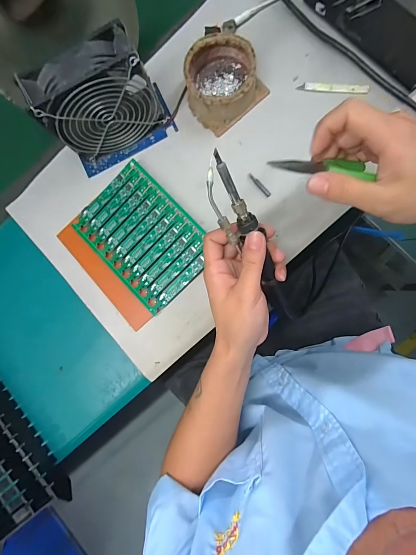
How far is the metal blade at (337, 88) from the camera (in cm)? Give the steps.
Opposite edges: (296, 87), (368, 90)
Actual size: about 8.9 cm
Apparent size = sqrt((368 - 296)^2 + (90 - 87)^2) = 72 px
Focal length: about 290 px
Depth = focal length * actual size / apparent size = 290 * 8.9 / 72 = 35.8 cm
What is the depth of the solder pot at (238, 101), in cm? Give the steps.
Opposite edges: (188, 106), (253, 49)
Actual size: about 10.5 cm
Apparent size = sqrt((253 - 188)^2 + (106 - 49)^2) = 86 px
Depth = focal length * actual size / apparent size = 290 * 10.5 / 86 = 35.4 cm
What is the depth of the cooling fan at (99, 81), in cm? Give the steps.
Opposite edges: (29, 114), (137, 53)
Actual size: about 14.1 cm
Apparent size = sqrt((137 - 29)^2 + (114 - 53)^2) = 124 px
Depth = focal length * actual size / apparent size = 290 * 14.1 / 124 = 33.0 cm
